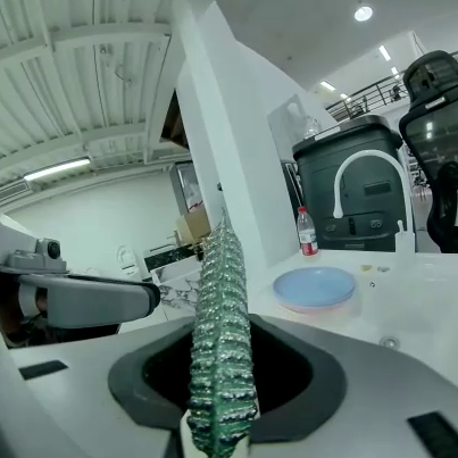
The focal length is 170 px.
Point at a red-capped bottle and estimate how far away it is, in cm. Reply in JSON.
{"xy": [307, 231], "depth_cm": 62.5}
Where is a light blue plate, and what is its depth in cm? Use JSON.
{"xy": [315, 286], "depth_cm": 50.8}
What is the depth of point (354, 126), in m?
0.573
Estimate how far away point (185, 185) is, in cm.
243.1
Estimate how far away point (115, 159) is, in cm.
321.0
